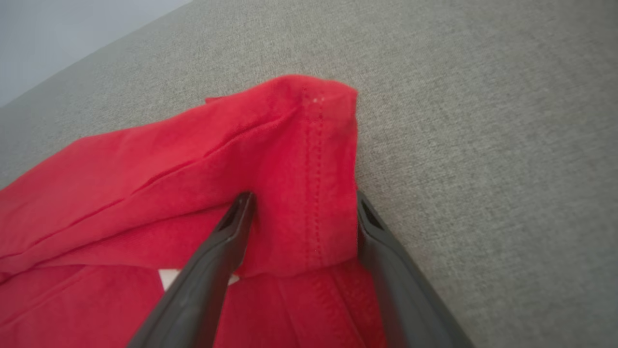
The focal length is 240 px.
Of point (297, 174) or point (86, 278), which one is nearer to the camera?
point (297, 174)

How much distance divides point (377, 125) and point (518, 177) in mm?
56

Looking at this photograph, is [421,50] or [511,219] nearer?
[511,219]

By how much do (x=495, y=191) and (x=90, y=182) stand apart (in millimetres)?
177

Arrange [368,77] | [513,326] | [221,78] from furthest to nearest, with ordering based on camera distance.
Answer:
1. [221,78]
2. [368,77]
3. [513,326]

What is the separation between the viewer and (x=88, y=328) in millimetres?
99

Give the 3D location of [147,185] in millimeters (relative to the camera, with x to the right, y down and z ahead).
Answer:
(-67, 5, 98)

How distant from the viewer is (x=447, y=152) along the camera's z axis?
0.314 feet

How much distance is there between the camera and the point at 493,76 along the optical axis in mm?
107

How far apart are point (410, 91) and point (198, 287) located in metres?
0.116

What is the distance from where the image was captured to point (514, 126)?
3.71 inches

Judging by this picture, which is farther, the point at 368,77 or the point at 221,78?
the point at 221,78

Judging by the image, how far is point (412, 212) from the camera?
8.8cm

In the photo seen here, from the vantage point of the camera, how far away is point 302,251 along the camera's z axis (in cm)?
8.6

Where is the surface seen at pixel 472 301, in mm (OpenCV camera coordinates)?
(53, 41, 74)

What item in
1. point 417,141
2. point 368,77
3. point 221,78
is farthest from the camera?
point 221,78

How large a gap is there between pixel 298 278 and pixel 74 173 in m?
0.130

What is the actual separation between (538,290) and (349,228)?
0.062 m

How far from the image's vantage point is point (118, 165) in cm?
11.2

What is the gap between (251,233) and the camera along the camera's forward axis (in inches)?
3.80

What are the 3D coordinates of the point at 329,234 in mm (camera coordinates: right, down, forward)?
(8, 22, 84)

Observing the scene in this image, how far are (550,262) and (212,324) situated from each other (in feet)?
0.348

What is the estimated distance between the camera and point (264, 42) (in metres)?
0.156
